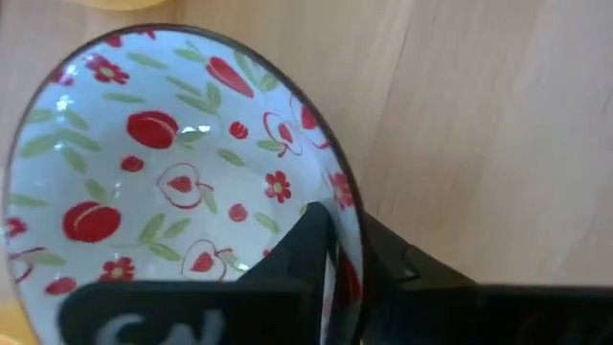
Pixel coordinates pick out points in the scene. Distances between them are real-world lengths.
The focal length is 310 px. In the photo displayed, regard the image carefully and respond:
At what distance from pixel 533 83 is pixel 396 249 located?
0.077 m

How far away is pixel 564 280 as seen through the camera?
10.9 centimetres

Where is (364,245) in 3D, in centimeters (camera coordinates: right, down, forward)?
(1.5, 1.8, 7.9)

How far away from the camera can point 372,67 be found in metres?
0.107

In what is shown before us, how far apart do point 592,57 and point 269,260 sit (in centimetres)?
11.8

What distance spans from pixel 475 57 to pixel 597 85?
0.039m

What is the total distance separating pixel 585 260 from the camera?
0.106 m

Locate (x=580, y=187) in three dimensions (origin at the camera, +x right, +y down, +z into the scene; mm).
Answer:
(91, 4, 104)

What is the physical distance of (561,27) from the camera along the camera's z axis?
100 mm

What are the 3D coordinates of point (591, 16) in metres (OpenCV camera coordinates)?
(0.090, -0.049, 0.099)

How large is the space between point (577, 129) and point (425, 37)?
0.058 meters

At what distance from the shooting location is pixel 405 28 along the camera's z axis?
10.5 cm

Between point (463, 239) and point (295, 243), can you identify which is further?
point (463, 239)

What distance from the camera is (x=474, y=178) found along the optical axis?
0.352 feet

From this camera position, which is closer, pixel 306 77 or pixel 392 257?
pixel 392 257

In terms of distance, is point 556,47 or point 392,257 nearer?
point 392,257

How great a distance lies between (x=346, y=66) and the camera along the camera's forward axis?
4.25 inches

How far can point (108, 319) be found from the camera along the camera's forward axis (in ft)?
0.122

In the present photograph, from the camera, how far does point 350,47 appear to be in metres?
0.107

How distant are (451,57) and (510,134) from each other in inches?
1.27

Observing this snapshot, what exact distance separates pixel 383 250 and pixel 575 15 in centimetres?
9.9
